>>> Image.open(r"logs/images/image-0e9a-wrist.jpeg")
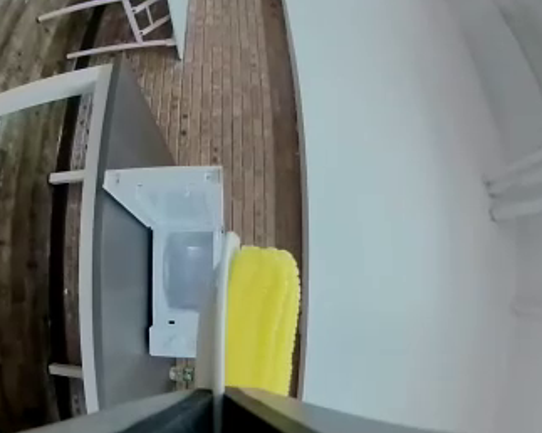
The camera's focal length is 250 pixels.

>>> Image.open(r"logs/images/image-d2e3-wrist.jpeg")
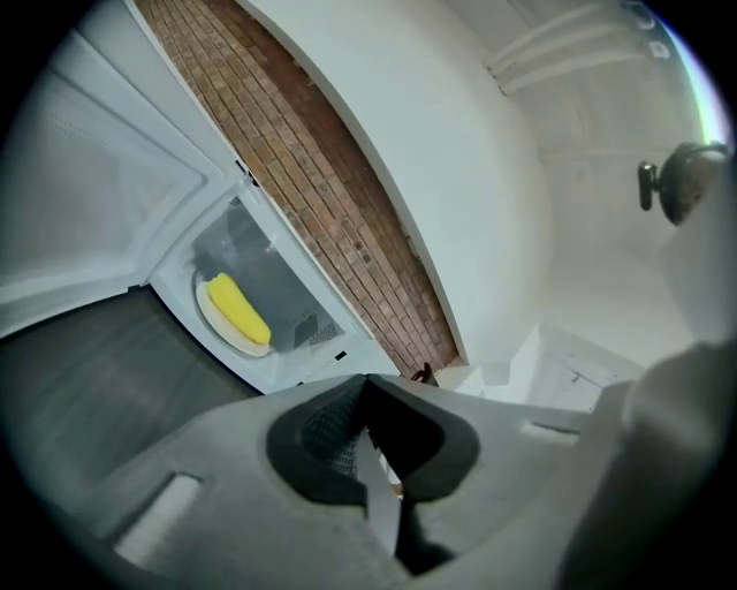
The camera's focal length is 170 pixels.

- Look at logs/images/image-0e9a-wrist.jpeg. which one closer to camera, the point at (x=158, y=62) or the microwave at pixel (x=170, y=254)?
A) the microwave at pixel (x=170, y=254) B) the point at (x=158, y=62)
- A
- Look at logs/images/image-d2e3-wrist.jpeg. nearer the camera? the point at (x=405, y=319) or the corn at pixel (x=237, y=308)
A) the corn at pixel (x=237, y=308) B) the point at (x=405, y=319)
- A
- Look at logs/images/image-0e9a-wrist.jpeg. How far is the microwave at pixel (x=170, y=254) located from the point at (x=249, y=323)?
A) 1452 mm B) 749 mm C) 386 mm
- B
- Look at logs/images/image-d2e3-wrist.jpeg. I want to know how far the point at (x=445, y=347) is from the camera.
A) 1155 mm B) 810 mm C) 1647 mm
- A
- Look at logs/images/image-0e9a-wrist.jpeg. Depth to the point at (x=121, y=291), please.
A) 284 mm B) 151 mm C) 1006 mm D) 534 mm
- D
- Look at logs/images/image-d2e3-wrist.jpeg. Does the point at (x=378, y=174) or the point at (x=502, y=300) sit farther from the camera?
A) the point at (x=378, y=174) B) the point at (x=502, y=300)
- B
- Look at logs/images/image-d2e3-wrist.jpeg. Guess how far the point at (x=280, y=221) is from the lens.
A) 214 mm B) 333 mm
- A
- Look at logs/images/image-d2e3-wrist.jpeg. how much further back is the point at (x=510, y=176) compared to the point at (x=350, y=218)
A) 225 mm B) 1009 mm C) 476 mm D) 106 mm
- D
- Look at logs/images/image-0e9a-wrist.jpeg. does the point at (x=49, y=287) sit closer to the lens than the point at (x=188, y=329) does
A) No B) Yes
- A
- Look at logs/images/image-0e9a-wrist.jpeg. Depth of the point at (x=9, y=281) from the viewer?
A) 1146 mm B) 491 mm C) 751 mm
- C
